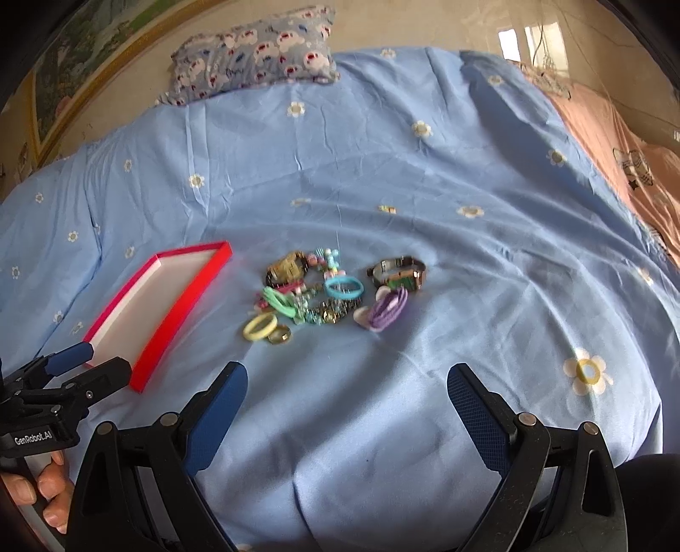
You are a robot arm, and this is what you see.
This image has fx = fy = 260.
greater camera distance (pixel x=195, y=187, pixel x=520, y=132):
pixel x=195, y=187
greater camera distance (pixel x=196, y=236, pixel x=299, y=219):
pixel x=196, y=236
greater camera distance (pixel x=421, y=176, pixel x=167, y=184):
pixel x=167, y=184
